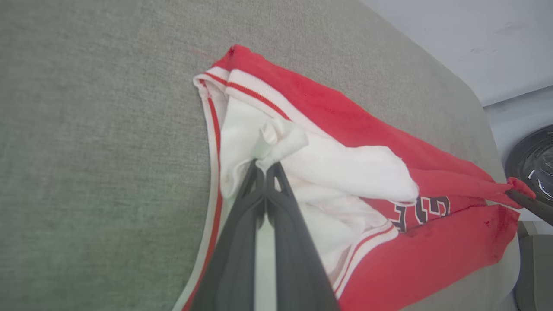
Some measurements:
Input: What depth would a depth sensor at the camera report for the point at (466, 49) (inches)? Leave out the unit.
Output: 25.2
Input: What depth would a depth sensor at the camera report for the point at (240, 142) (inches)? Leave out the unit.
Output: 5.3
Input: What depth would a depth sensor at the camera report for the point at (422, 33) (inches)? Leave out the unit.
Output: 23.1
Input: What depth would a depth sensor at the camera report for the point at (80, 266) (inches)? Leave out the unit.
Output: 3.6
